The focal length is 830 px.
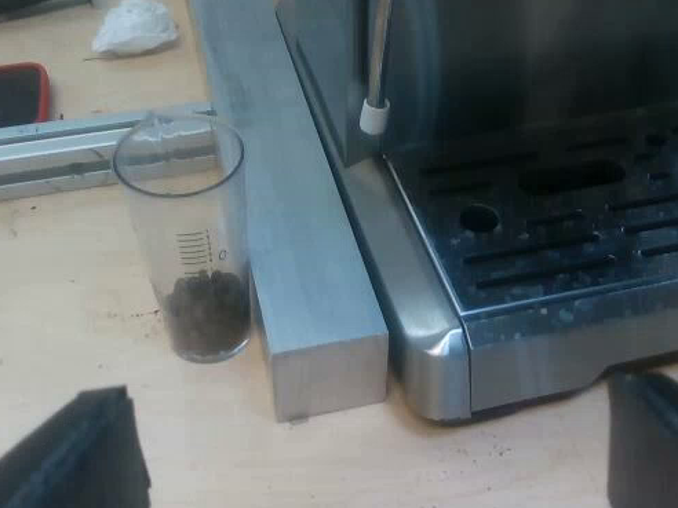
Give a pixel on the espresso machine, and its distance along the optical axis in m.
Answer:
(546, 105), 0.428 m

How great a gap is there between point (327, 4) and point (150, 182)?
13.0 cm

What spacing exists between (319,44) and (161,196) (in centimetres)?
17.2

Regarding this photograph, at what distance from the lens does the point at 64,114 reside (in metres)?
0.529

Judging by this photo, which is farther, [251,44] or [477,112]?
[251,44]

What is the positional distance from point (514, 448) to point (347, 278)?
0.341 feet

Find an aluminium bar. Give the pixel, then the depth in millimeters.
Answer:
(284, 215), 396 millimeters

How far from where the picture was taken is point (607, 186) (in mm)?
403

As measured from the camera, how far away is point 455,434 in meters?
0.371

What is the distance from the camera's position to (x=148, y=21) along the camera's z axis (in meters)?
0.564

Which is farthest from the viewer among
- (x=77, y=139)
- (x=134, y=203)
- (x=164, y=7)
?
(x=164, y=7)

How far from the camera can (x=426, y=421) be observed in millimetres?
375

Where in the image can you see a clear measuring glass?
(192, 241)

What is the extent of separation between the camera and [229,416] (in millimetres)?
378

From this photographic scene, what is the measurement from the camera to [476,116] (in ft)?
1.380

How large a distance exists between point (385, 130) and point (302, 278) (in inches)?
3.57

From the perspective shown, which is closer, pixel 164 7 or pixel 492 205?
pixel 492 205

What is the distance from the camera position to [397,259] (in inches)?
14.73

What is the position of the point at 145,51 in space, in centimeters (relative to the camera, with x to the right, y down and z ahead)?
(-13.3, -14.0, 57.9)

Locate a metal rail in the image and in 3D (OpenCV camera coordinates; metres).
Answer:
[36,153], at (-0.165, -0.055, 0.460)

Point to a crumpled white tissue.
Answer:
(135, 25)

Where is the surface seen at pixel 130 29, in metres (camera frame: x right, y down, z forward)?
(-0.138, -0.149, 0.559)
